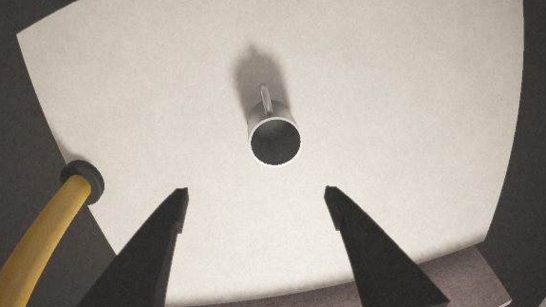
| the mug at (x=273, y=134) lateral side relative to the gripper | right |
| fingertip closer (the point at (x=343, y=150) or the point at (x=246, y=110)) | point at (x=246, y=110) |
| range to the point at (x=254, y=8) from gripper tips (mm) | 306 |
